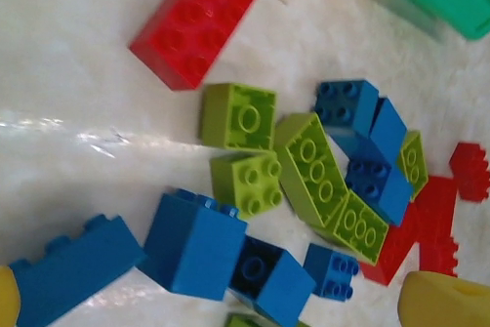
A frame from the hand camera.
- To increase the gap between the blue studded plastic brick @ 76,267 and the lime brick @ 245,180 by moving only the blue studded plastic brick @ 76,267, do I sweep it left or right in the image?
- Left.
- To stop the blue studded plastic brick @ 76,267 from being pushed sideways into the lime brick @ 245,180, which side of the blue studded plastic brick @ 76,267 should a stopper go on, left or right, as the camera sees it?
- Right.
